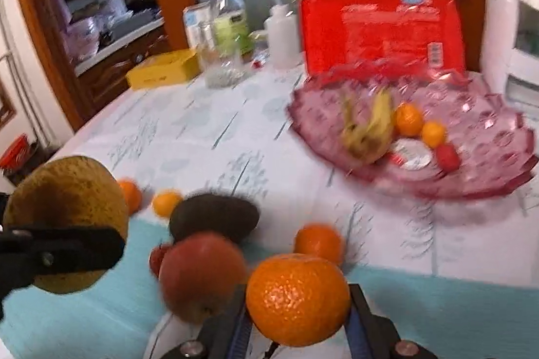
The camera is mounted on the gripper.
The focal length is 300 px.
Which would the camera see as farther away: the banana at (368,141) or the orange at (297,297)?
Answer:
The banana sits farther back.
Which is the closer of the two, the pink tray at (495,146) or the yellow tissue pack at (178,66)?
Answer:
The pink tray, by the look of it.
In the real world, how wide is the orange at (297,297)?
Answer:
My estimate is 3.7 centimeters.
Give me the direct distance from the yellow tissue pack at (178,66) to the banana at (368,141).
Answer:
Estimated: 47.3 centimeters.
